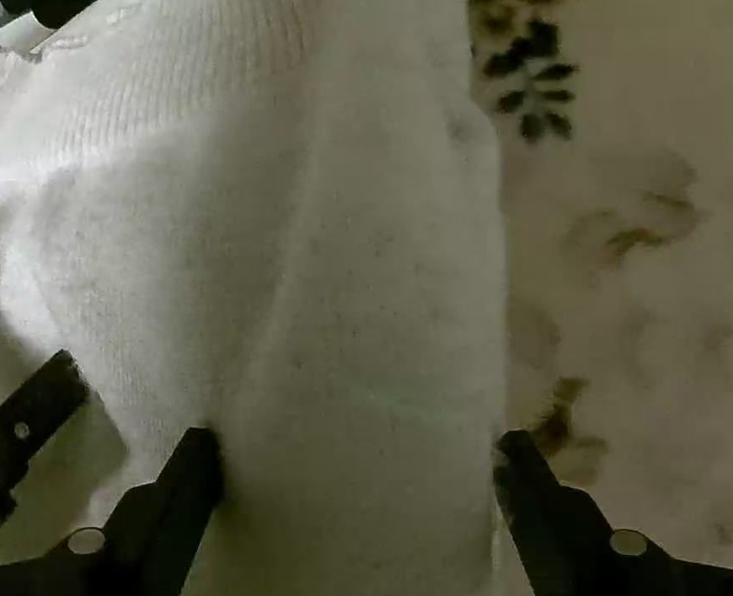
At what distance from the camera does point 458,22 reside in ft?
0.460

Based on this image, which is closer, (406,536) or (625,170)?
(406,536)

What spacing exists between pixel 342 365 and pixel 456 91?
0.267 feet

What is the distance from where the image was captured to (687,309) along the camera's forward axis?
0.449 ft

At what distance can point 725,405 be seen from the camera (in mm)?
131

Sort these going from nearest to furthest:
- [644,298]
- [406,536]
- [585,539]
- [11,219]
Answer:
[585,539] → [406,536] → [644,298] → [11,219]

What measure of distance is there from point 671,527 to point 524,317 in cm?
8.6

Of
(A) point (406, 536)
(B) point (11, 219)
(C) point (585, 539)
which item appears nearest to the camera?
(C) point (585, 539)

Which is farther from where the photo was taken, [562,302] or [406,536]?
[562,302]

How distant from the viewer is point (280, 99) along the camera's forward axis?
126 mm

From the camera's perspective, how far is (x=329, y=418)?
0.114 m

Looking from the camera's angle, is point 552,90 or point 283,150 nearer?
point 283,150

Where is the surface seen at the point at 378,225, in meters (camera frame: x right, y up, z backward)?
(0.003, 0.017, -0.118)

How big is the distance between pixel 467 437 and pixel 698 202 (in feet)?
0.340

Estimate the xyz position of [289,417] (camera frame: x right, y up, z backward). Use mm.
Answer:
(-17, -27, -115)

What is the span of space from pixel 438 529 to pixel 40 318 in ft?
0.484

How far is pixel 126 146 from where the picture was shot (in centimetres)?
14.2

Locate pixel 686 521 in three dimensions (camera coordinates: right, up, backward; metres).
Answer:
(0.103, -0.071, -0.132)

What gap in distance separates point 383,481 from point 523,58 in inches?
5.31

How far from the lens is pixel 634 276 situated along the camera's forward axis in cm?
14.2

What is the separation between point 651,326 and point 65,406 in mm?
191

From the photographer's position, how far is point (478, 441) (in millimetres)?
114

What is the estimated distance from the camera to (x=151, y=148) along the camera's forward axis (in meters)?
0.138
